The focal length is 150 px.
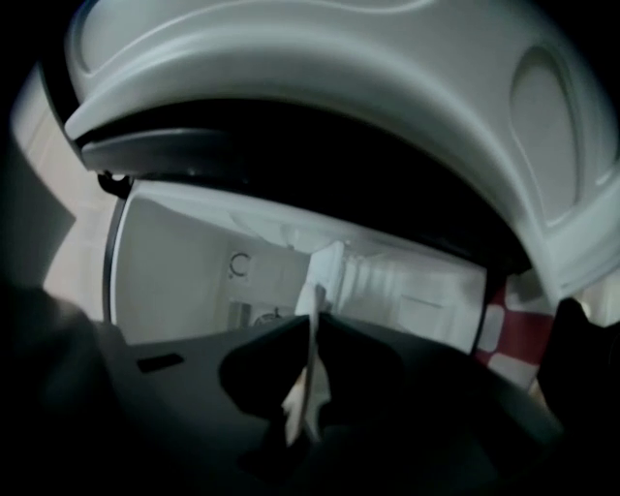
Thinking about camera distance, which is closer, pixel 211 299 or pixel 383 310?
pixel 211 299

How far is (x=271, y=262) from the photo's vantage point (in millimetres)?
279

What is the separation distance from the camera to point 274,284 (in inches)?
10.90

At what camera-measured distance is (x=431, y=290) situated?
0.199m

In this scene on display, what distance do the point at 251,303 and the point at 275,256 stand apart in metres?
0.109

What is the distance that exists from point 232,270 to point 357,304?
273 mm

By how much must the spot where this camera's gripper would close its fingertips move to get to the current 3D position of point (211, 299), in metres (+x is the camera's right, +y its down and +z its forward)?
(-0.193, 0.055, 0.138)

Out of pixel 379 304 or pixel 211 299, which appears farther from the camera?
pixel 379 304

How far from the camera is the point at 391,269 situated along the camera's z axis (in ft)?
0.995

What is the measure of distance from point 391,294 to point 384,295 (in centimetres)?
1.8

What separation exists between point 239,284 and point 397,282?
1.098ft

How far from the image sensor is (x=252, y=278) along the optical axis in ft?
0.898

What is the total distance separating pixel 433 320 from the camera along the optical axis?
0.584 ft

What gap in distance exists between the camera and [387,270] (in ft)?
0.999

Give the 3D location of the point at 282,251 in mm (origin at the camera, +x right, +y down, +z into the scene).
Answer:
(-60, 13, 281)

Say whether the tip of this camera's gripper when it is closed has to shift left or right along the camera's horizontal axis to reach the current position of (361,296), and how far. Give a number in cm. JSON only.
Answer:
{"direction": "right", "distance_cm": 11.2}

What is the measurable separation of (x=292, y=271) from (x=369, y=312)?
193mm

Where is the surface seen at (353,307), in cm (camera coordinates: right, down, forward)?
(8.6, 13.5, 29.5)

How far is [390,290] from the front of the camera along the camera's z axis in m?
0.300

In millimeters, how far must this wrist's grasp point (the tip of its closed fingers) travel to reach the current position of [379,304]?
259

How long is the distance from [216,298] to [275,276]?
0.443ft

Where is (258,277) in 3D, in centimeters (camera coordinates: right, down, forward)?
(-10.9, 6.4, 27.5)

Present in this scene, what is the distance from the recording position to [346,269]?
0.302m
